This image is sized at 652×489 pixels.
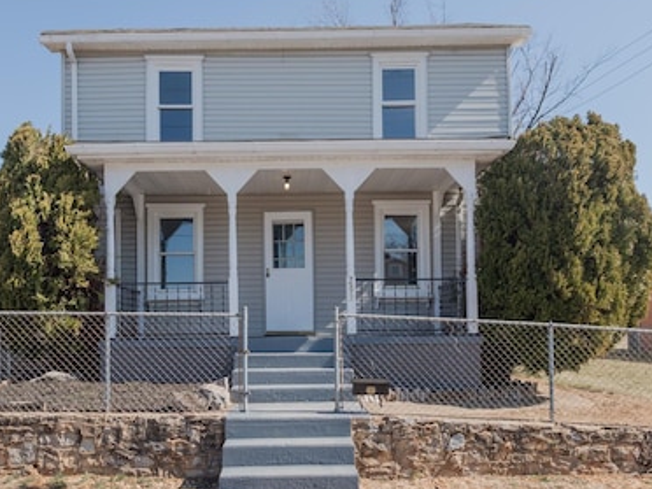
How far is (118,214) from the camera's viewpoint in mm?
11916

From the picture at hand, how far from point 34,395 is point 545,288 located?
6761 millimetres

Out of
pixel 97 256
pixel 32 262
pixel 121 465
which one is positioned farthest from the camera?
pixel 97 256

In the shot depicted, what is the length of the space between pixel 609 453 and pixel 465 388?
2828 mm

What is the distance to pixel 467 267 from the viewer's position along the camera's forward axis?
11258 millimetres

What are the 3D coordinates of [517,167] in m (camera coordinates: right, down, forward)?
(2.77, -1.12, 10.17)

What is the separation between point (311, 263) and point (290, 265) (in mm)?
370

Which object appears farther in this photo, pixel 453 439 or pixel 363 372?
pixel 363 372

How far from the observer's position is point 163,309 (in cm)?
1201

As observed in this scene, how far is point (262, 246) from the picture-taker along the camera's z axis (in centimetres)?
1220

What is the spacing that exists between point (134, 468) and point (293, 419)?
1680mm

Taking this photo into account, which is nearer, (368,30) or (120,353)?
(120,353)

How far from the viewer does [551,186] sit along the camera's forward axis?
985 cm

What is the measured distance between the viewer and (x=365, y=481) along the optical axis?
280 inches

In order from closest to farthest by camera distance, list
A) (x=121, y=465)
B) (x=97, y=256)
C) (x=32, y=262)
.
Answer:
(x=121, y=465)
(x=32, y=262)
(x=97, y=256)

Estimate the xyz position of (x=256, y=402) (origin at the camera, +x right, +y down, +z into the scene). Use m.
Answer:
(-0.81, 1.84, 8.23)

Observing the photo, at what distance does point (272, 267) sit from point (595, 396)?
17.9 ft

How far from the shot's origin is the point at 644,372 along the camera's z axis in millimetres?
14962

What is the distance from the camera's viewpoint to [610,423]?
310 inches

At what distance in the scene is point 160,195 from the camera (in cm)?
1216

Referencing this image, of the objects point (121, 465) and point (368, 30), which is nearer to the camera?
point (121, 465)

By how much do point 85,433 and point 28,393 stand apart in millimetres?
1513

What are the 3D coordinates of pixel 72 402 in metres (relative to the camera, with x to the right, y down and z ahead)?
(-2.79, 1.73, 7.67)
